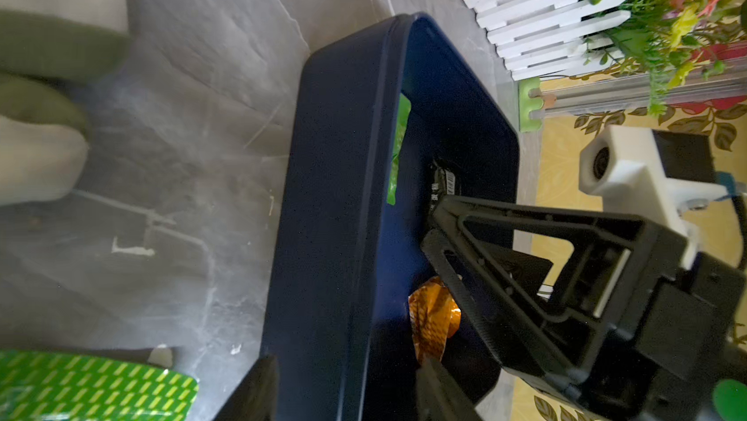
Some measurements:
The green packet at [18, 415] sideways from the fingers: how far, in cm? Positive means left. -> 8.9
